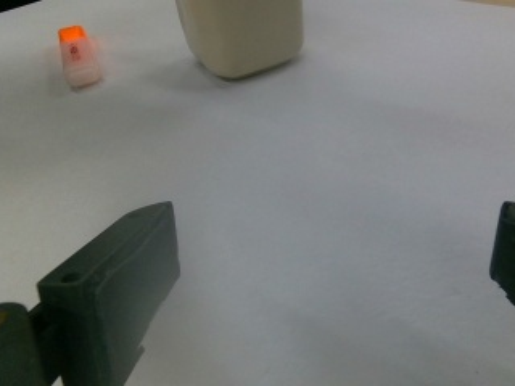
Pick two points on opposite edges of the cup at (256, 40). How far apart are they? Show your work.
Real span ≈ 9.2 cm
Edge pixels: (185, 40), (303, 40)
Apparent span = 303 - 185 = 118 px
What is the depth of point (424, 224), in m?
0.158
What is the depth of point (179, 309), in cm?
13.7
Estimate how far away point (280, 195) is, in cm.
17.7
